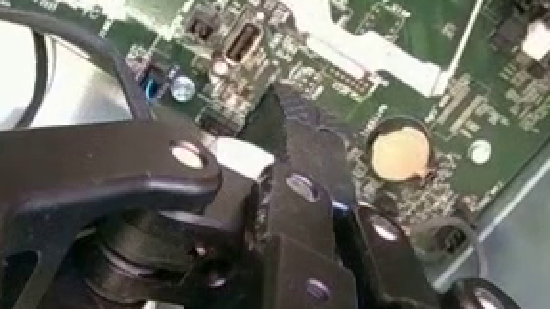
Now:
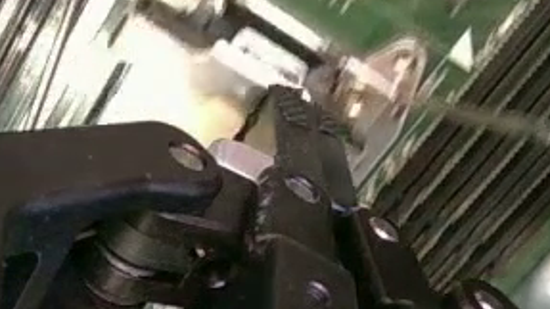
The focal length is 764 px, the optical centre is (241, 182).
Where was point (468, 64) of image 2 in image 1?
out of view
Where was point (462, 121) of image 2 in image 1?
out of view
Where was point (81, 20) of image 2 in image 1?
out of view
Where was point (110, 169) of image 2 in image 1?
on the gripper
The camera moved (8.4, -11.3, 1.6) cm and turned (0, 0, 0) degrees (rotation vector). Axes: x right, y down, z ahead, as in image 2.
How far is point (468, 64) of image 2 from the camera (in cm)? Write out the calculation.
Same point in image 1: out of view, so can't triangulate
Depth ~ 17.0 cm
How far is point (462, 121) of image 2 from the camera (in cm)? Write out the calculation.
Same point in image 1: out of view, so can't triangulate
Depth ~ 17.6 cm
